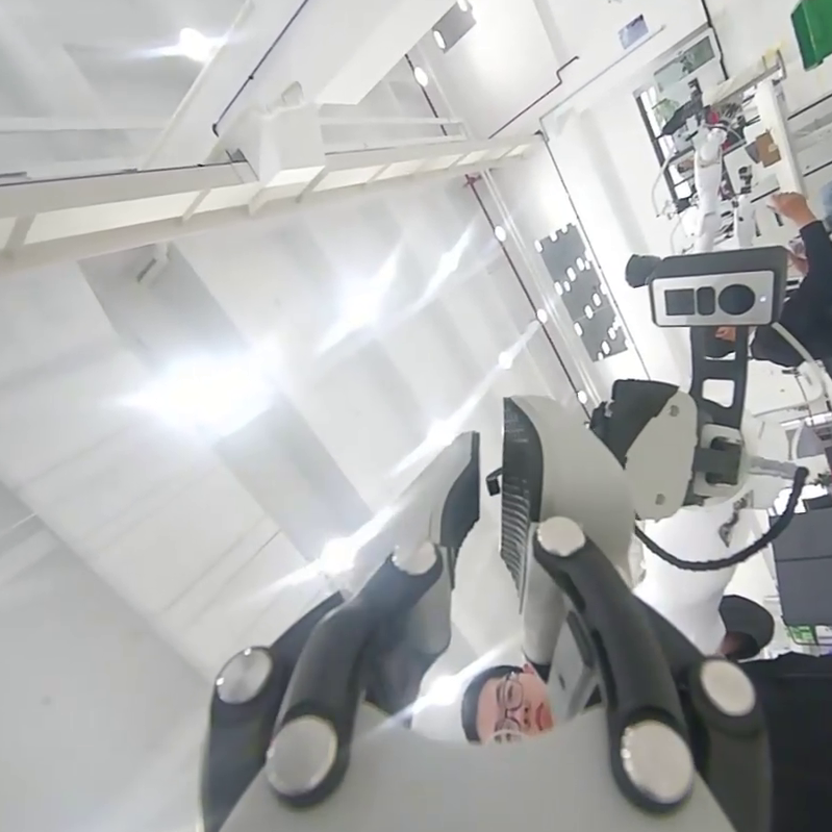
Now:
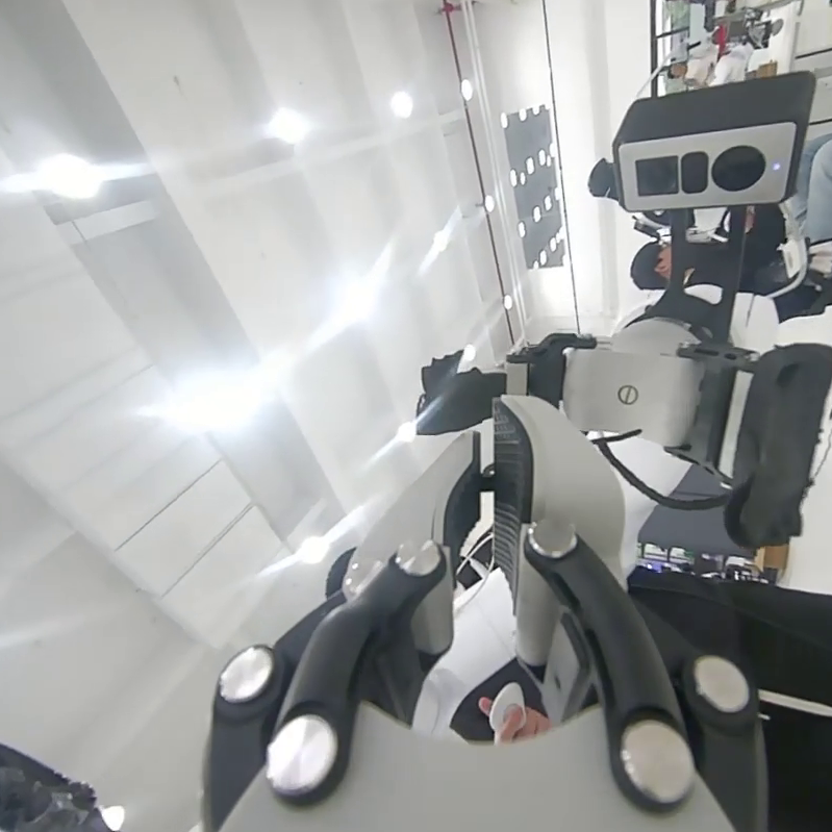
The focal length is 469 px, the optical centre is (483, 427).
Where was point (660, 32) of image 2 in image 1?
[659, 133]
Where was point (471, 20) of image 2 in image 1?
[491, 182]
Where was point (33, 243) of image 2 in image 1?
[187, 451]
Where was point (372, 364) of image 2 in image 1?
hidden
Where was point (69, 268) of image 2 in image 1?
[213, 464]
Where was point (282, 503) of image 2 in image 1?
hidden
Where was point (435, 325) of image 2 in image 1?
hidden
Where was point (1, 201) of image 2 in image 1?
[164, 425]
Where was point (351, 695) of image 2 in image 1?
on the gripper
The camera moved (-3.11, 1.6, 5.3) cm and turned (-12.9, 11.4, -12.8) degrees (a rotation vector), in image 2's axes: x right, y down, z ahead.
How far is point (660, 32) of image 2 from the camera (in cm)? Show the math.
In image 1: (659, 133)
Lens distortion: small
Corrected for the turn = (659, 133) rotated by (12.9, -11.4, 12.8) degrees = (657, 35)
Parallax in x = 657 - 660 = -3 px, too small to triangulate
Depth ≈ 508.8 cm
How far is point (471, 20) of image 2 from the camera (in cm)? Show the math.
In image 1: (491, 182)
Lens distortion: small
Corrected for the turn = (491, 182) rotated by (12.9, -11.4, 12.8) degrees = (468, 24)
Parallax in y = 24 - 20 = 4 px, too small to triangulate
Depth ≈ 601.2 cm
